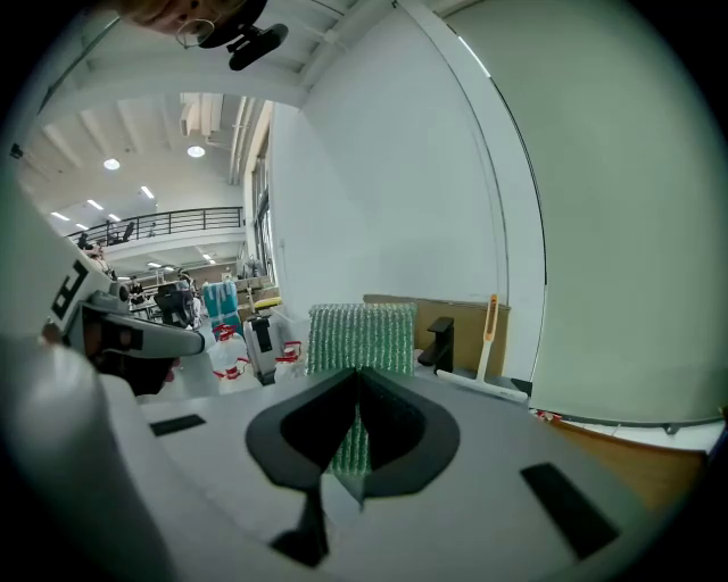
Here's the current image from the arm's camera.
the point at (317,202) camera range ... 107.5 centimetres.
real distance the point at (363,342) to the point at (269,344) ... 131.9 centimetres.
further back: the point at (333,164) or the point at (254,192) ... The point at (254,192).
the point at (371,317) distance to camera ... 13.0 centimetres.
